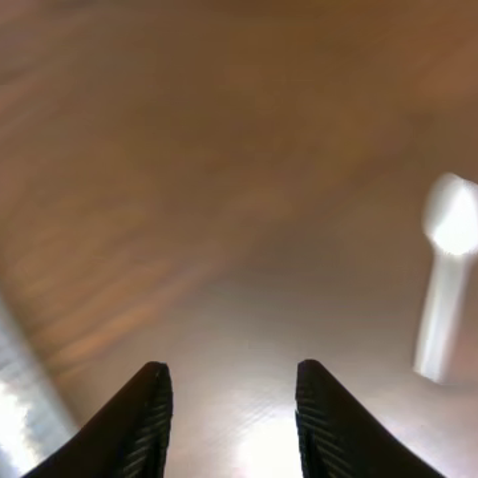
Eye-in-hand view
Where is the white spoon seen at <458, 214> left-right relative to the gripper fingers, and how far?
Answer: Maybe 19.0 cm right.
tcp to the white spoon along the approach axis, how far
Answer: Roughly 25.9 cm ahead of the tips.
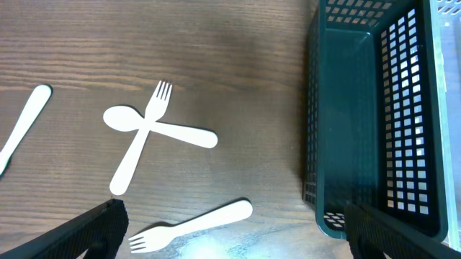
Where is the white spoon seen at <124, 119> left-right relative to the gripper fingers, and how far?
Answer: Maybe 14.8 cm left.
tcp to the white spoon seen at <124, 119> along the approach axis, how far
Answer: Roughly 22.3 cm ahead of the tips.
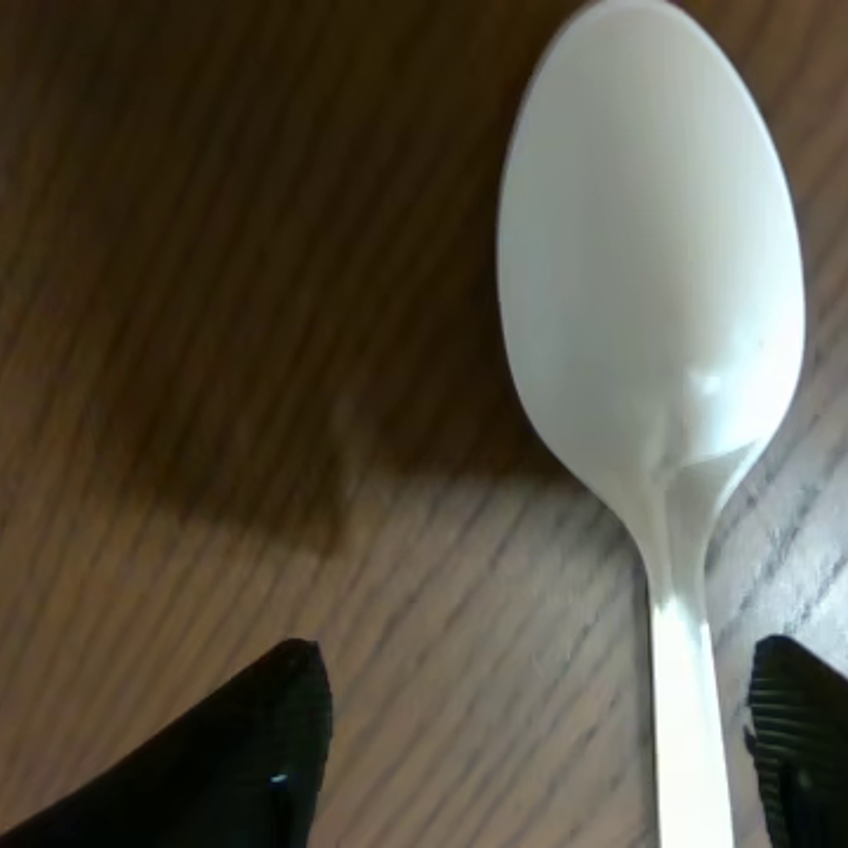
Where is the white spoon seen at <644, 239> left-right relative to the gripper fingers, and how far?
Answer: Maybe 1.5 cm right.
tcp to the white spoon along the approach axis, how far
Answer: Roughly 2.4 cm ahead of the tips.
